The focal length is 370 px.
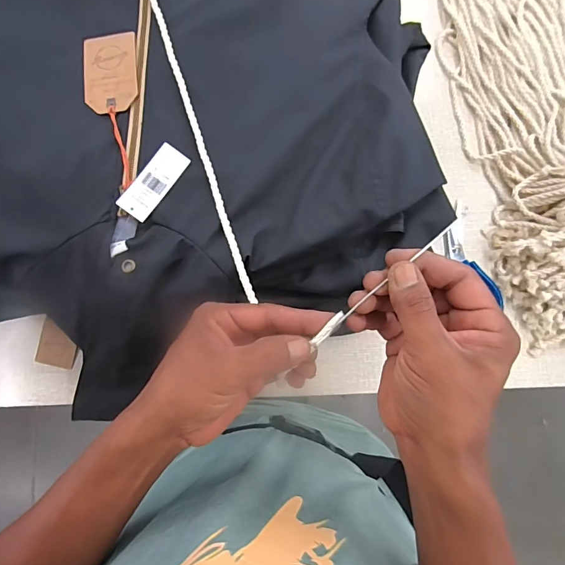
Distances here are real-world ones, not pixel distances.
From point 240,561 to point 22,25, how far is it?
1.799 ft

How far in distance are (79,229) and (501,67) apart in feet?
2.062

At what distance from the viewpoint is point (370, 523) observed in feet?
0.967

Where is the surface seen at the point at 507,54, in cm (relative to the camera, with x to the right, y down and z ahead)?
(32.8, -33.4, 58.4)

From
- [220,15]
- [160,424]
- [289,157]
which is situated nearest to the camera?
[160,424]

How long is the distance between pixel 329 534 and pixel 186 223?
29.1cm

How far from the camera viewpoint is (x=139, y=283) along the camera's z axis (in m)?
0.373

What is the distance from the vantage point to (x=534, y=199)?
21.17 inches

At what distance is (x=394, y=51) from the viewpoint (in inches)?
16.28

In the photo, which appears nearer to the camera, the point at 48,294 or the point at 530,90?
the point at 48,294

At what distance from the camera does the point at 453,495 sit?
0.219 m

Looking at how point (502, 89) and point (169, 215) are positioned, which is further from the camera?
point (502, 89)

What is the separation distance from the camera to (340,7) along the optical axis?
0.438 m

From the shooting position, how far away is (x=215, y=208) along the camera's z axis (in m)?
0.369

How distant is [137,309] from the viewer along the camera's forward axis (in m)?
0.379

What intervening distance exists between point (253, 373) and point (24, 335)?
47.3 centimetres

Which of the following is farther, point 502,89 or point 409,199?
point 502,89

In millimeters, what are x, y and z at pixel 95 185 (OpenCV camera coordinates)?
(-191, -98, 373)

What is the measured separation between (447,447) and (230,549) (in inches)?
5.29

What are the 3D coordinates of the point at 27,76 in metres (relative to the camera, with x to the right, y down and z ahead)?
(-0.270, -0.217, 0.389)

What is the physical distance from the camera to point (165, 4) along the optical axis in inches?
16.86

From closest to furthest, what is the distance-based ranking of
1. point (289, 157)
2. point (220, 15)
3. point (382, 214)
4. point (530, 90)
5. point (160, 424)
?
point (160, 424) → point (382, 214) → point (289, 157) → point (220, 15) → point (530, 90)

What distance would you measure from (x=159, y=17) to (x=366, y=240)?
34.0 centimetres
